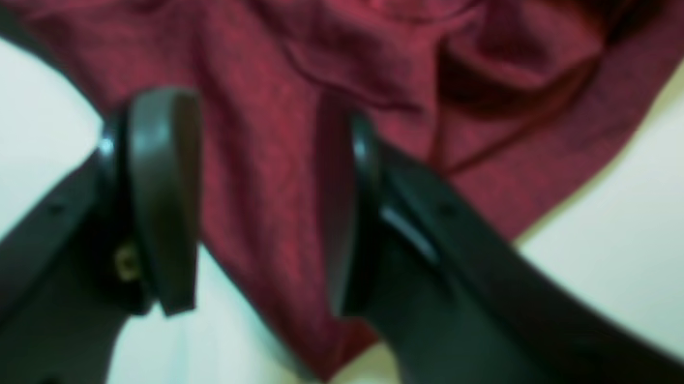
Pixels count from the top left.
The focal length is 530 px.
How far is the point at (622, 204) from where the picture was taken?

roughly 18.9 cm

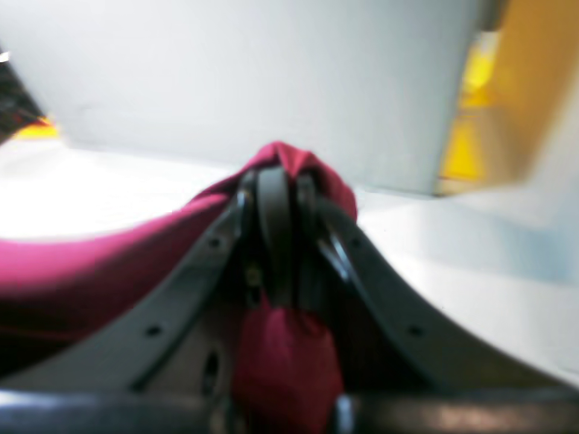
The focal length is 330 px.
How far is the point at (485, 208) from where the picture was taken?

roughly 51.8 cm

